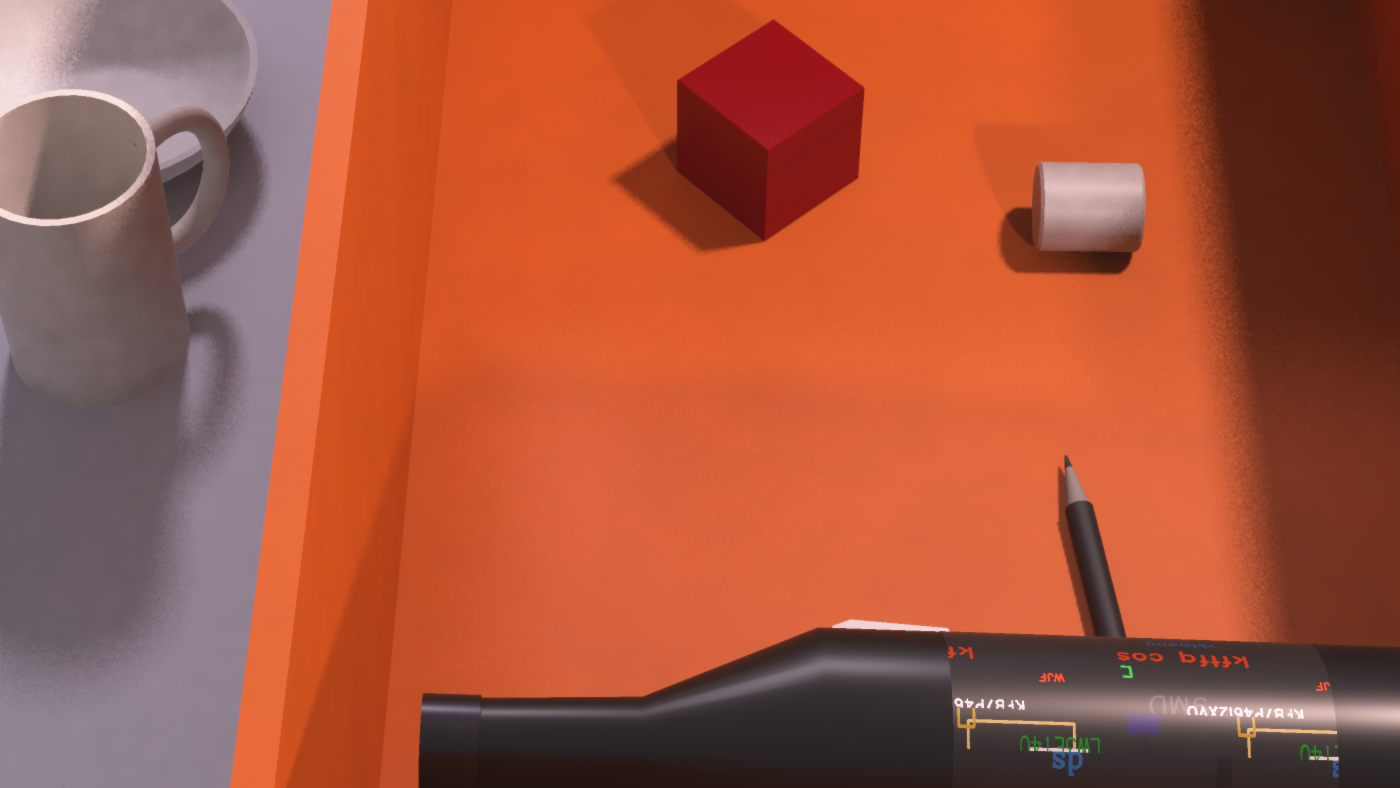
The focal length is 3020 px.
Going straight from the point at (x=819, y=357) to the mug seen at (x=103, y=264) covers 268 millimetres.
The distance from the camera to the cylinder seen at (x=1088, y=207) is 1150 millimetres.
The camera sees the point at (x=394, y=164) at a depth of 1036 millimetres.
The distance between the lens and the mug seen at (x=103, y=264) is 1069 millimetres.
